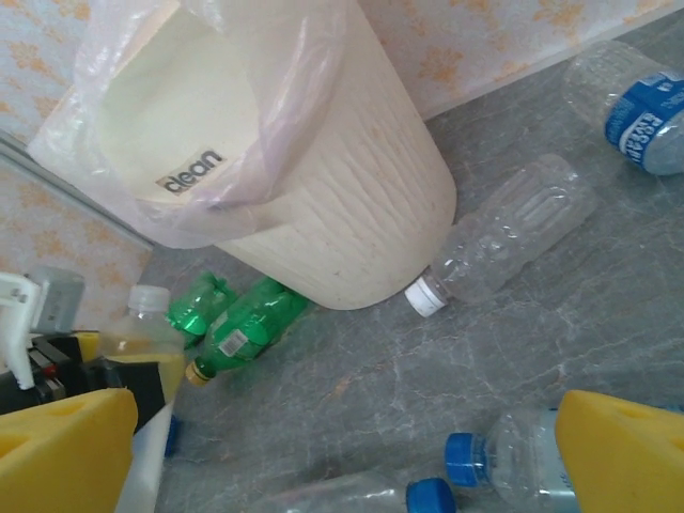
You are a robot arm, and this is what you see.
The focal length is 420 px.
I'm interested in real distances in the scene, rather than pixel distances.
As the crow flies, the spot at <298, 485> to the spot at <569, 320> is 271 millimetres.
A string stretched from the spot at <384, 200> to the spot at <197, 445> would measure 360 millimetres.
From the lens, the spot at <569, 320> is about 311 millimetres away.
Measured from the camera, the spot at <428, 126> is 536 millimetres away.
